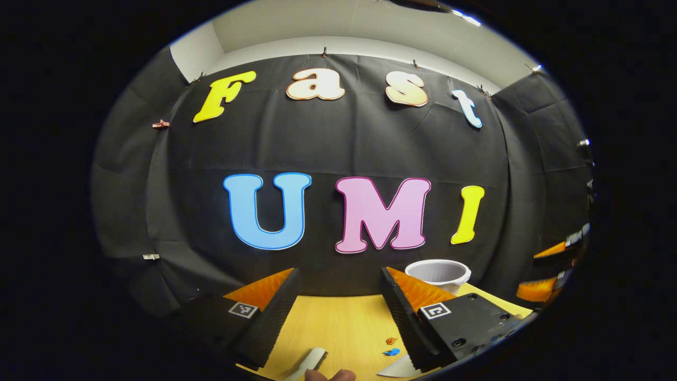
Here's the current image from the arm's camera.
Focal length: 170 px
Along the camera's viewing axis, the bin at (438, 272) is 475 mm out.
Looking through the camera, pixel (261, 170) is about 489 mm away.
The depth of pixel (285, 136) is 488 mm.
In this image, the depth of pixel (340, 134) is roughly 492 mm.
